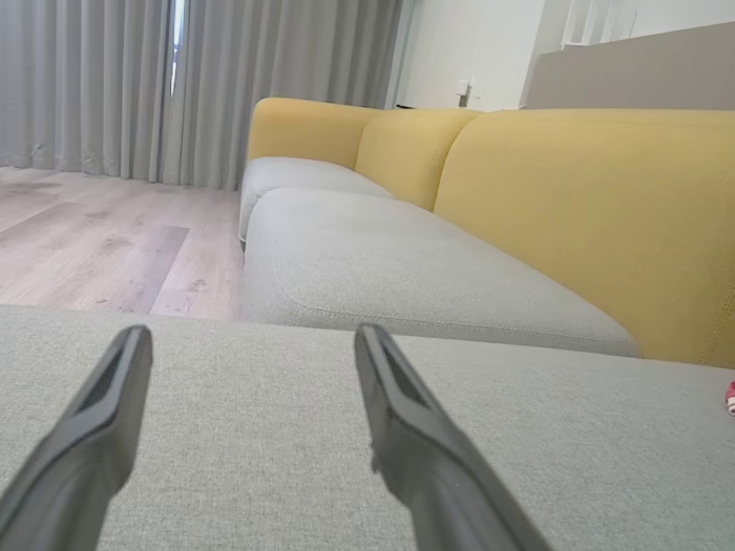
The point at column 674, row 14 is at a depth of 173.2 cm.
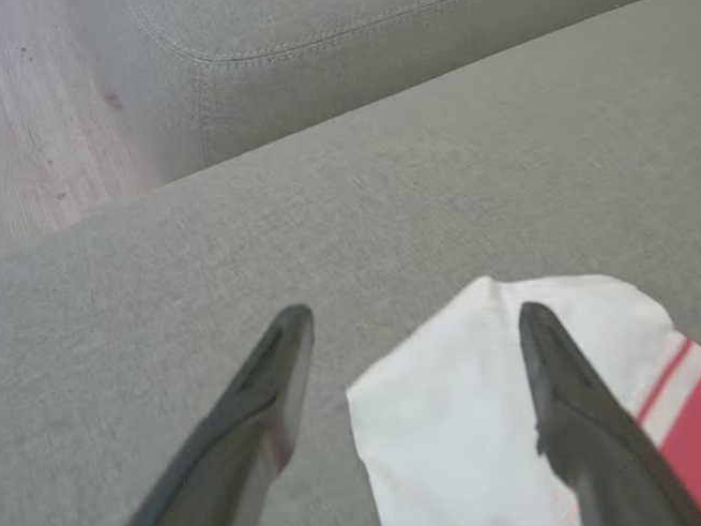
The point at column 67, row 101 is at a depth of 86.6 cm.
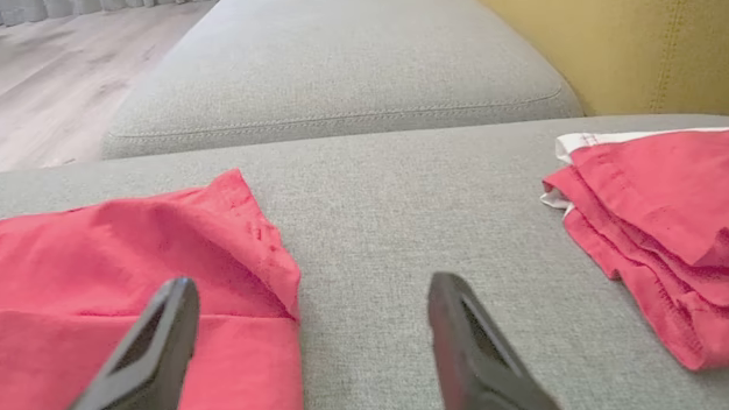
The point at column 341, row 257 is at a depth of 28.1 cm.
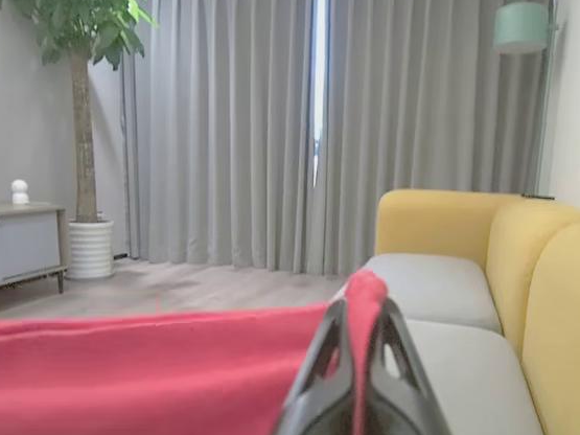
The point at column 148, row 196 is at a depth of 398.3 cm.
